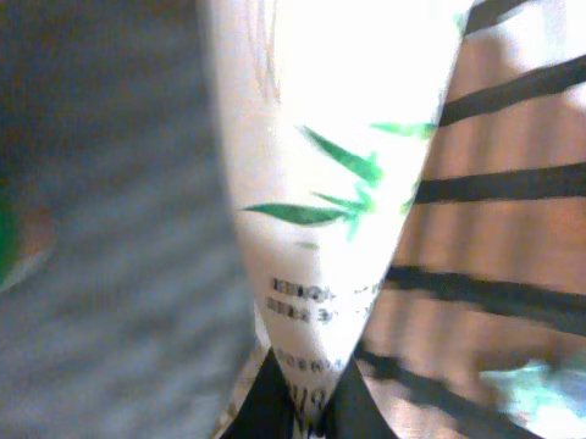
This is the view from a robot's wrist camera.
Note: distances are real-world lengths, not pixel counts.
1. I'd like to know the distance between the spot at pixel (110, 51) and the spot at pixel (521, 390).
43.0 centimetres.
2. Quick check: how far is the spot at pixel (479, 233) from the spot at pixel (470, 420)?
17.0 centimetres.
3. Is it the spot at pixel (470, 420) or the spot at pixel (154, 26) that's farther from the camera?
The spot at pixel (470, 420).
